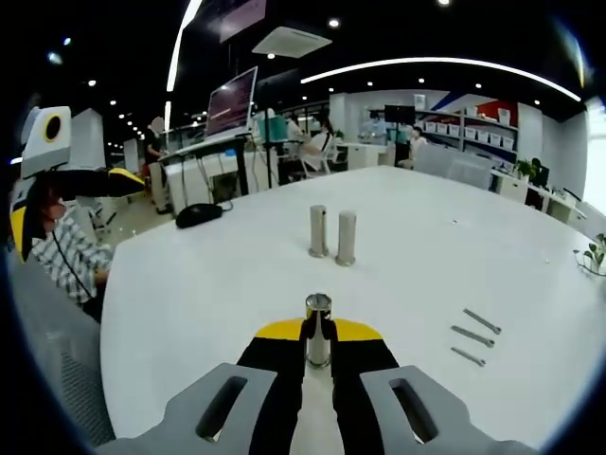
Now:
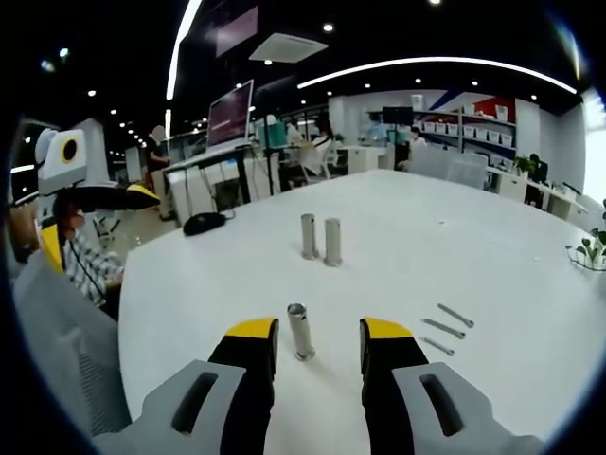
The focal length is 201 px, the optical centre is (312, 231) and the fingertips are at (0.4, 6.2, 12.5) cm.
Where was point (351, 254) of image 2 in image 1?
[363, 252]
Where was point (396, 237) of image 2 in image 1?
[410, 235]
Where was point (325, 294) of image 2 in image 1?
[339, 294]
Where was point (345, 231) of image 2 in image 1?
[358, 227]
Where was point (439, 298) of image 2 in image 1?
[464, 302]
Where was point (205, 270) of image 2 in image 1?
[199, 266]
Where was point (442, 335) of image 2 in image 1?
[471, 343]
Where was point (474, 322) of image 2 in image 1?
[501, 329]
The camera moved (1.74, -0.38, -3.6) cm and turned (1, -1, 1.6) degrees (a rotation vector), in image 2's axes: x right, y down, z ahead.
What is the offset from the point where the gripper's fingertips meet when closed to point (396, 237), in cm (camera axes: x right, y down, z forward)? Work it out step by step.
Same point in image 1: (410, 235)
Lens distortion: too large to triangulate
Estimated depth ≈ 34.1 cm
Right of the camera ≈ 15.0 cm
Down from the camera ≈ 1.0 cm
Offset = (right, down, depth) - fingertips = (15.0, 1.0, 34.1) - (0.4, 6.2, 12.5) = (14.6, -5.2, 21.6) cm
If I closed now, would that point be between the fingertips? no
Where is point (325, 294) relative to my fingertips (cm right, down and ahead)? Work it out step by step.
Same point in image 1: (339, 294)
Lens distortion: small
With the camera's turn undone = (339, 294) rotated by (-1, 1, -1.6) degrees = (345, 297)
Disparity in x = 345 - 325 = 20 px
Pixels from centre = 345 - 312 = 33 px
Depth = (focal length · move right - pixels from centre · move ahead) / disparity = (201 · 1.74 - 33 · (-3.6)) / 20 = (349.74 - (-118.8)) / 20 = 468.54 / 20 = 23.4 cm
Right of the camera ≈ 1.5 cm
Down from the camera ≈ 7.5 cm
Offset = (right, down, depth) - fingertips = (1.5, 7.5, 23.4) - (0.4, 6.2, 12.5) = (1.1, 1.3, 10.9) cm
If I closed now, would that point be between the fingertips? no
